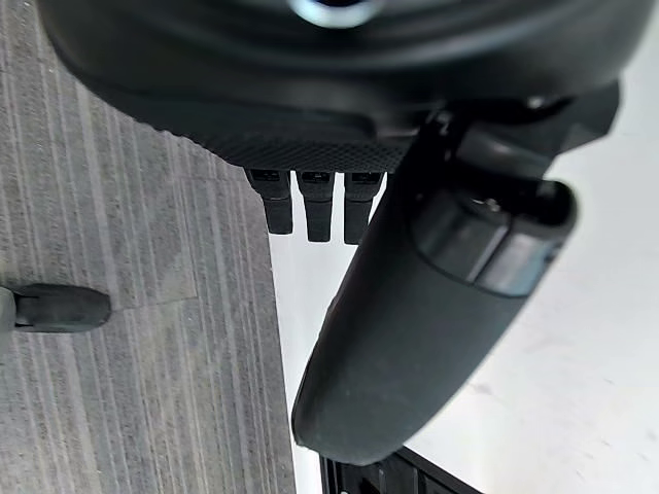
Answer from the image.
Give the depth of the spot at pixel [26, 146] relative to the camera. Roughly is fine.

Its depth is about 45cm.

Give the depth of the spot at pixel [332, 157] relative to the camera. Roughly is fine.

Its depth is about 8cm.

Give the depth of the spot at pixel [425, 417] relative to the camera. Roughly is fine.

Its depth is about 6cm.

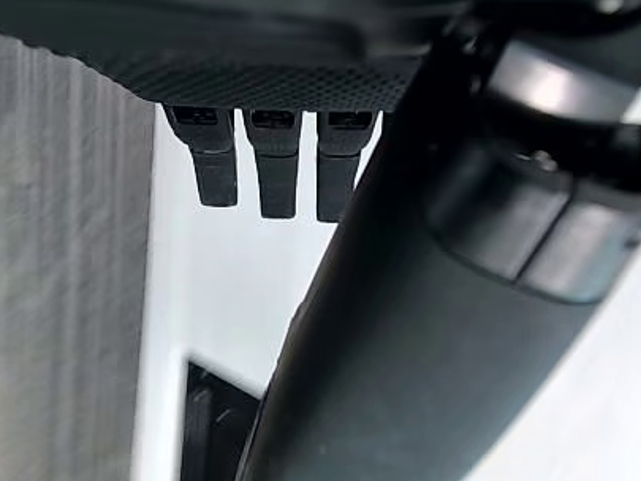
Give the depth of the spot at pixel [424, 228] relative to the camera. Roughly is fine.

Its depth is about 4cm.

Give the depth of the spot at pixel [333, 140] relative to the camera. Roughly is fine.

Its depth is about 13cm.

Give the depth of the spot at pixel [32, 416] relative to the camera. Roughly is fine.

Its depth is about 61cm.

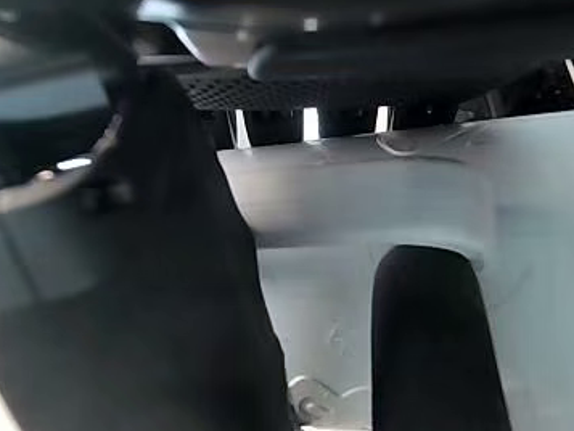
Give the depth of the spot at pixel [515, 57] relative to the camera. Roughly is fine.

Its depth is about 6cm.

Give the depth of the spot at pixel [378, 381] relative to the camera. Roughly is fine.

Its depth is about 7cm.

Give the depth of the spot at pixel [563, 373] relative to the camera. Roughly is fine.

Its depth is about 8cm.

